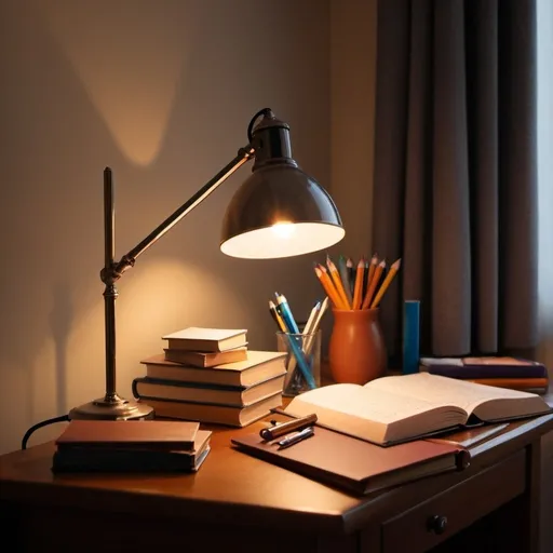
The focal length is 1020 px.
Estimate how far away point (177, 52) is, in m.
1.59
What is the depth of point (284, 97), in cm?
184.6
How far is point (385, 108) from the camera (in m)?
1.82
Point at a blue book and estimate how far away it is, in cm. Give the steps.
Location: (484, 367)
Endpoints: (420, 365), (547, 369)
Size in the image = √((547 − 420)² + (369 − 365)²) = 127 px
True size ≈ 19.3 cm
Depth = focal length × true size / size in the image = 1020 × 19.3 / 127 = 155.0 cm
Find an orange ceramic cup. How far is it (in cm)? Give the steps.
Location: (356, 347)
Endpoints: (356, 310), (358, 383)
Size in the image = √((358 − 356)² + (383 − 310)²) = 73 px
True size ≈ 11.6 cm
Depth = focal length × true size / size in the image = 1020 × 11.6 / 73 = 162.1 cm
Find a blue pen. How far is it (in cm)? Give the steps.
Location: (294, 342)
Endpoints: (279, 294), (312, 388)
Size in the image = √((312 − 279)² + (388 − 294)²) = 100 px
True size ≈ 15.1 cm
Depth = focal length × true size / size in the image = 1020 × 15.1 / 100 = 154.0 cm
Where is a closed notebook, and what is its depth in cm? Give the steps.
Location: (356, 459)
Endpoints: (231, 442), (464, 466)
Size in the image = √((464 − 231)² + (466 − 442)²) = 234 px
True size ≈ 26.7 cm
Depth = focal length × true size / size in the image = 1020 × 26.7 / 234 = 116.4 cm
